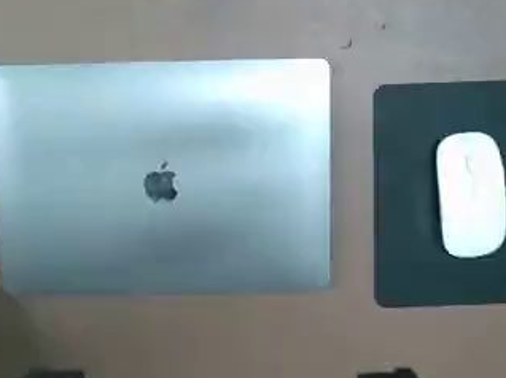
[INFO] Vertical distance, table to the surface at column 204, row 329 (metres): 0.000
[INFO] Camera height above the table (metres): 0.551
